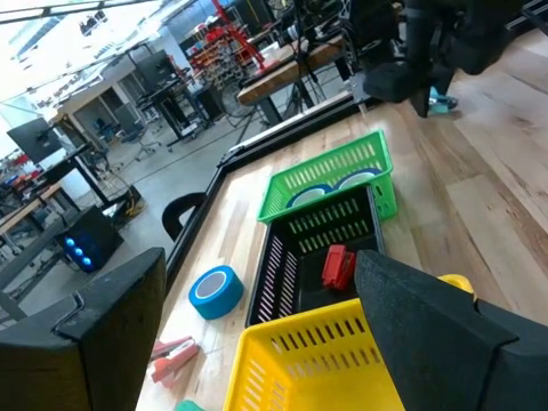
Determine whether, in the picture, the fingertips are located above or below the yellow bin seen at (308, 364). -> above
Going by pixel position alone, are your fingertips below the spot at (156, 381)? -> no
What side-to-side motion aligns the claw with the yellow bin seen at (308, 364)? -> 4.7 cm right
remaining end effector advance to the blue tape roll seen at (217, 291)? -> around 25.5 cm
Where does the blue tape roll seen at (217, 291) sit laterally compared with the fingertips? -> 2.6 cm left
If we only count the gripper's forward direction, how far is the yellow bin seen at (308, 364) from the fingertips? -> around 12.0 cm
